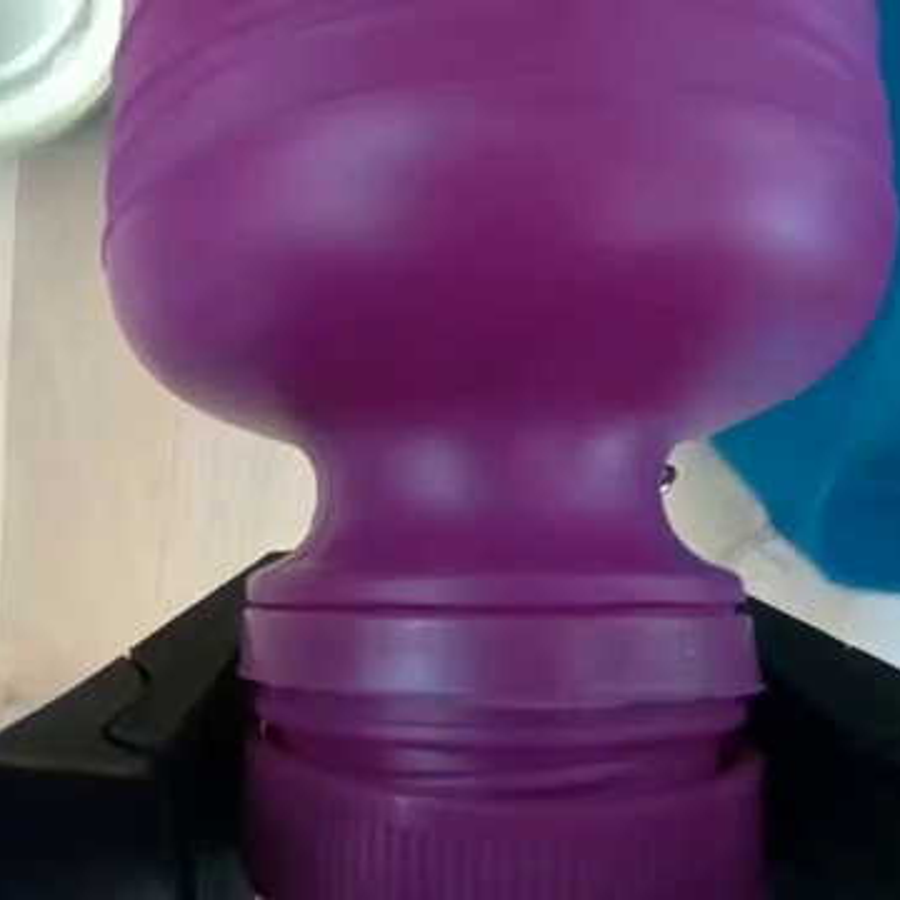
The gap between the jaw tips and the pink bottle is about 64 millimeters.
